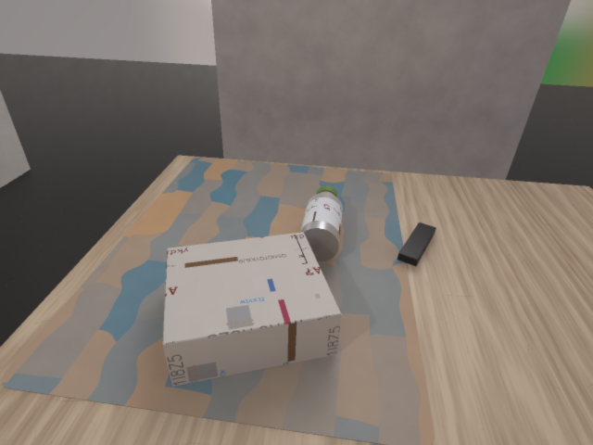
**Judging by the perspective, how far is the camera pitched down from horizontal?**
33 degrees

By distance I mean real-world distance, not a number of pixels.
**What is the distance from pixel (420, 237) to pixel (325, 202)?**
0.12m

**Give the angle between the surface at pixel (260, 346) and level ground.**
90 degrees

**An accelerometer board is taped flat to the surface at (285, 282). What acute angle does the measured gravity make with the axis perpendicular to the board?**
0 degrees

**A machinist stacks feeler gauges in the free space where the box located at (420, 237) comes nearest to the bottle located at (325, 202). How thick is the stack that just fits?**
0.07m

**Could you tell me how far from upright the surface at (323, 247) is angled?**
0 degrees

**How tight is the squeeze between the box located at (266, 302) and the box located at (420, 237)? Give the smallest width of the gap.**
0.11m

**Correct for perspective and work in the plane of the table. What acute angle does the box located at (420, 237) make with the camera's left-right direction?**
58 degrees

